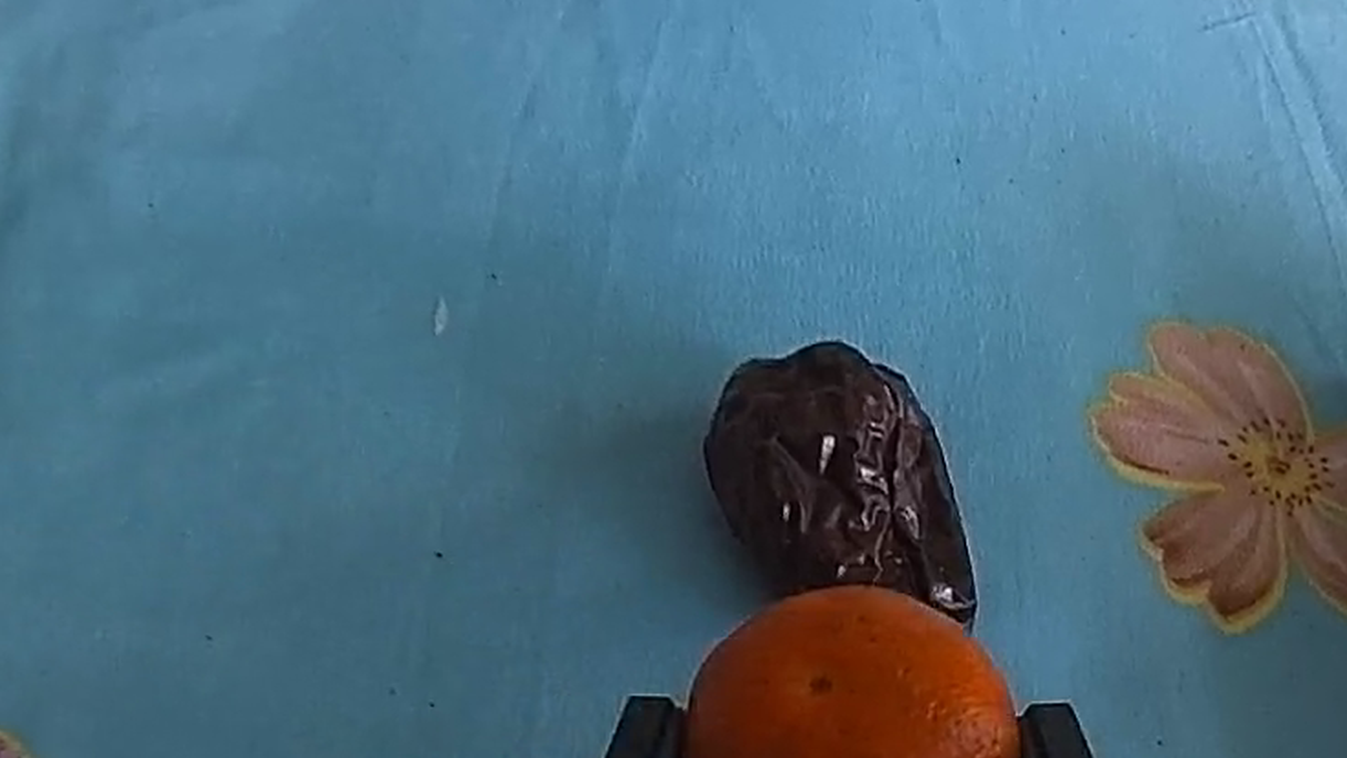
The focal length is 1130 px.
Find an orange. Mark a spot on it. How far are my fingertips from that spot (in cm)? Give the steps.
Where the fingertips would meet: pixel (833, 726), depth ≈ 13.1 cm
Orange: pixel (851, 733), depth ≈ 10.8 cm
Forward = object depth − fingertip depth = 10.8 − 13.1 = -2.3 cm
Right of the fingertips ≈ 0.2 cm
Down from the fingertips ≈ -0.5 cm
Total distance = √(forward² + right² + down²) = √((-2.3)² + 0.2² + (-0.5)²) = 2.4 cm
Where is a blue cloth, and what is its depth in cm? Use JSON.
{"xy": [231, 354], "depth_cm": 18.2}
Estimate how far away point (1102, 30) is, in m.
0.287
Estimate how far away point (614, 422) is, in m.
0.193
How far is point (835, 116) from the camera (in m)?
0.246
